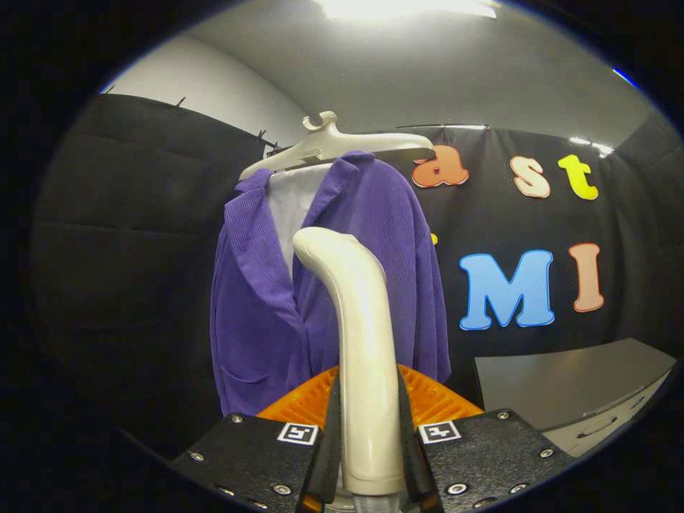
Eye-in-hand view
Prompt: How far away from the viewer does the purple ribbed jacket at pixel x=276, y=300 sit in centimetres? Digits only.
Response: 27.0

Prompt: i need the depth for the garment steamer at pixel x=361, y=335
I need it in centimetres. Digits only.
Response: 11.4

Prompt: How far is the point at x=508, y=254 from me, looking through this camera in centimetres? Digits only.
Response: 67.7

Prompt: From the camera, how far is the point at x=540, y=344 in centimetres? Digits only.
Response: 53.7

Prompt: Tell me how far into the scene the point at x=425, y=342 sits, measured from the camera. I need it in centimetres. Digits only.
Response: 25.0

Prompt: Could you estimate how far the point at x=234, y=152 is from the camera in centimetres? Digits only.
Response: 99.3

Prompt: Where along the depth axis is the point at x=435, y=95, counting from the camera in centimetres? Digits only.
Response: 182.0

